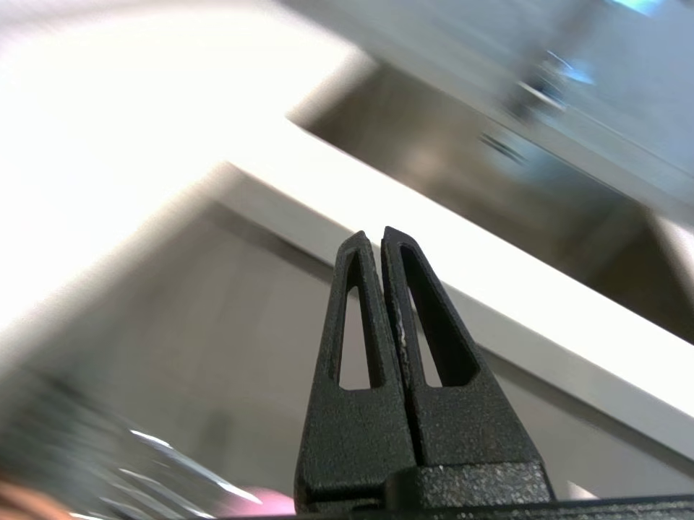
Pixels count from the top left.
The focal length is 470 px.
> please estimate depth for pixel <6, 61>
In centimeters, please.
around 35.0 cm
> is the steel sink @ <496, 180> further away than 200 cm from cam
no
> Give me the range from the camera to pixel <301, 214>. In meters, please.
around 0.385 m
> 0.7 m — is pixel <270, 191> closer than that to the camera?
yes
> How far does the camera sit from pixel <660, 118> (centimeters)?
around 78.6 cm
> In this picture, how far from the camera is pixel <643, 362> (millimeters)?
around 415 mm
